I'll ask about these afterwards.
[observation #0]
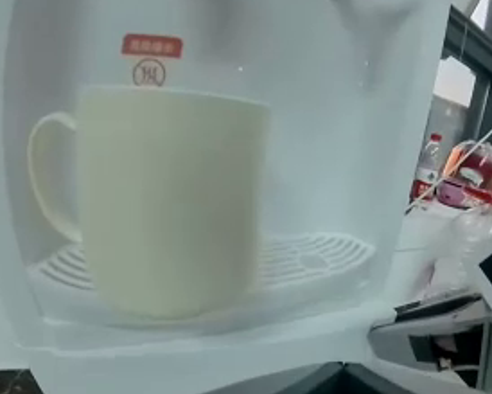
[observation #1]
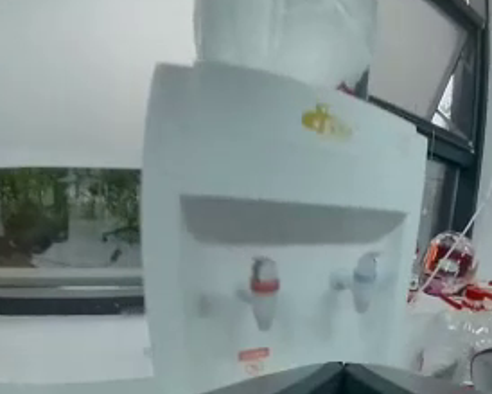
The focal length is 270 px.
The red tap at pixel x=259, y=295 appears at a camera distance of twenty-two centimetres.
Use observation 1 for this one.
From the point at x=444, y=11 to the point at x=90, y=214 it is one hundred eighty-four centimetres.
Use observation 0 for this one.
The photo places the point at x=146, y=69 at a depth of sixteen centimetres.
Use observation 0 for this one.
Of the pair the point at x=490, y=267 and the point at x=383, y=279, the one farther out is the point at x=383, y=279.
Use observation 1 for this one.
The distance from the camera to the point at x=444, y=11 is one hundred eight centimetres.
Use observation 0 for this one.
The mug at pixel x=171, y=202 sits ten centimetres from the camera.
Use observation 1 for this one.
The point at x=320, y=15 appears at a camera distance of twenty-eight centimetres.
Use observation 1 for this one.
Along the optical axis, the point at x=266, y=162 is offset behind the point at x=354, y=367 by fourteen centimetres.
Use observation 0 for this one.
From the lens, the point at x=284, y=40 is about eighteen centimetres away.
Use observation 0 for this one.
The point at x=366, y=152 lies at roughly twenty centimetres from the camera.
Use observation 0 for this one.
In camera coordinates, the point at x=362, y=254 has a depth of nineteen centimetres.
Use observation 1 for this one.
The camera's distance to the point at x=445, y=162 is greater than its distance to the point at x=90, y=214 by thirty-three centimetres.
